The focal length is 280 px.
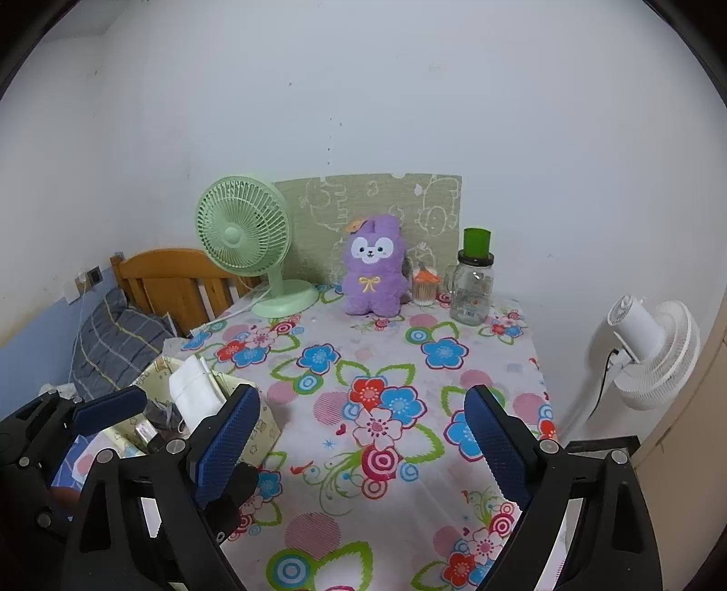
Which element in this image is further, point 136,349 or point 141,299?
point 141,299

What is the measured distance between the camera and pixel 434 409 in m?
0.368

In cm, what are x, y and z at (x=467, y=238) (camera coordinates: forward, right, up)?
(47.6, 19.5, 13.3)

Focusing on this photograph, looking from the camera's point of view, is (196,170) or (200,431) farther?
(196,170)

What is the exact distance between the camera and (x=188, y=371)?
0.981 ft

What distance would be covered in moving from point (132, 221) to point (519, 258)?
4.641 feet

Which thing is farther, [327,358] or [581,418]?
[581,418]

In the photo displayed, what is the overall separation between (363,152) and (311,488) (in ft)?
2.085

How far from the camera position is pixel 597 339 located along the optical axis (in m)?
0.594

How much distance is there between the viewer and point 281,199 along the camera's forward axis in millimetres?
476

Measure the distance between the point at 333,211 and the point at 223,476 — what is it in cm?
65.3

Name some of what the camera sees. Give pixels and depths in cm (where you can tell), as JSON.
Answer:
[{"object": "green fan", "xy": [243, 241], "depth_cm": 48.8}, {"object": "glass jar", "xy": [473, 291]}, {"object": "purple plush rabbit", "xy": [374, 268], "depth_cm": 56.9}, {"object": "table", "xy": [409, 455], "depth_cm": 30.8}]

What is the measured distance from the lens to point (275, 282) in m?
0.647

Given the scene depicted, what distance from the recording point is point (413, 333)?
52.9 centimetres

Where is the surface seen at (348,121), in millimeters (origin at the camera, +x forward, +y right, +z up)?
(527, -29, 429)

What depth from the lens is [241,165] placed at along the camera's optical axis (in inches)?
25.26

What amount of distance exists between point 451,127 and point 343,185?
28.5 centimetres

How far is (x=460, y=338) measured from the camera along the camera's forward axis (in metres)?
0.506
